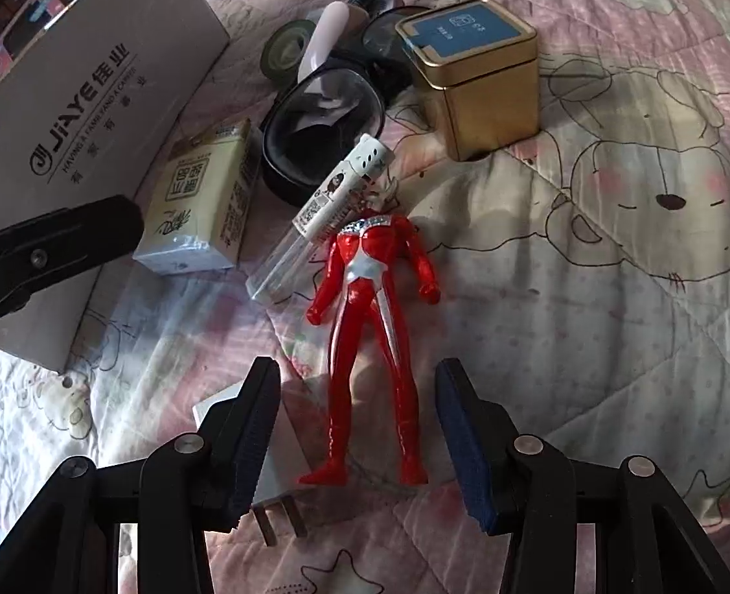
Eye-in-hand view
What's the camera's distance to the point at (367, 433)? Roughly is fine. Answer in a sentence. The z-distance from the camera to the point at (367, 433) is 13 centimeters.
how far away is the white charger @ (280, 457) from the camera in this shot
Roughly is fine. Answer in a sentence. The z-distance from the camera to the white charger @ (280, 457) is 12 centimeters.
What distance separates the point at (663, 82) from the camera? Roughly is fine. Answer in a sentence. In camera coordinates, the point at (663, 82) has a depth of 14 centimeters.
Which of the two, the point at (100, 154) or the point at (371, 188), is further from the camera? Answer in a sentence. Between the point at (100, 154) and the point at (371, 188), the greater distance from the camera belongs to the point at (100, 154).
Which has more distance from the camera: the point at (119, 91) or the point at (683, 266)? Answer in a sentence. Of the point at (683, 266) and the point at (119, 91), the one with the larger depth is the point at (119, 91).
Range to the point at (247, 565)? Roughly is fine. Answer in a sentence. The estimated depth of the point at (247, 565) from the camera is 12 centimeters.
